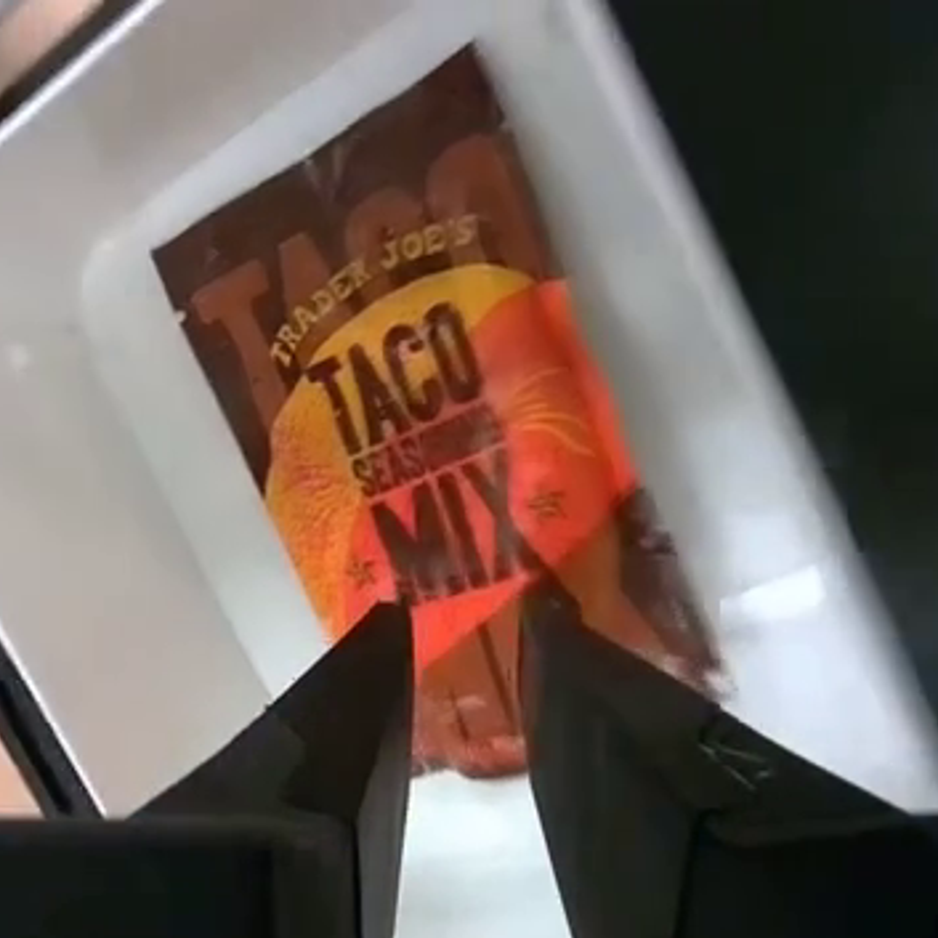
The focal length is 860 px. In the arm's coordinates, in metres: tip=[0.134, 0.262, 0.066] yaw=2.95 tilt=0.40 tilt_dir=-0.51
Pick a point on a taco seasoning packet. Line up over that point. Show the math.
Taco seasoning packet: at (447, 479)
Going straight down, the gripper lands at: (561, 519)
Offset right in the picture: about -0.023 m
Offset up in the picture: about 0.006 m
Picture right, in the arm's axes = (cos(yaw), sin(yaw)) = (cos(2.95), sin(2.95)) = (-0.982, 0.190)
Picture up, in the arm's axes = (-sin(yaw), cos(yaw)) = (-0.190, -0.982)
Move = offset right * picture right + offset up * picture up = -0.023 * (-0.982, 0.190) + 0.006 * (-0.190, -0.982) = (0.021, -0.010) m
New position = tip + move = (0.134, 0.262) + (0.021, -0.010) = (0.155, 0.252) m
Length of the move = sqrt(0.021^2 + (-0.010)^2) = 0.023 m
Lined up before the move (within 0.02 m)? 0.023 >= 0.02, so no
